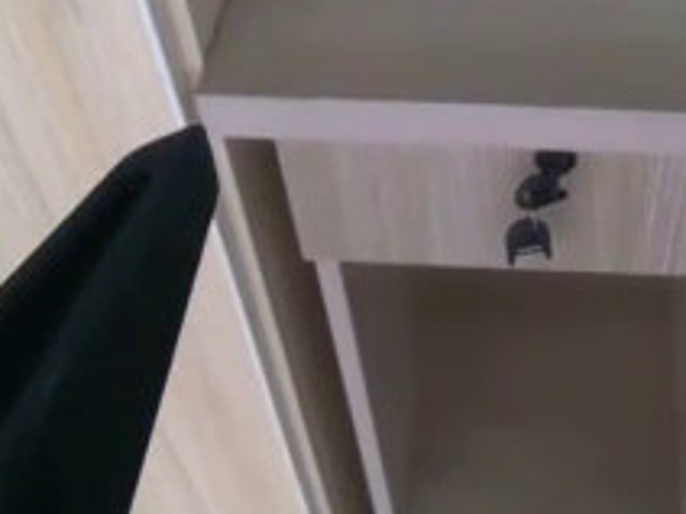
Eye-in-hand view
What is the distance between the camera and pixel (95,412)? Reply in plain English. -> It's 3.9 in away.
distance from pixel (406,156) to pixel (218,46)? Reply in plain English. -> Just about 3.9 in.
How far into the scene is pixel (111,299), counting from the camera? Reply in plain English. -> It's 4.0 in away.
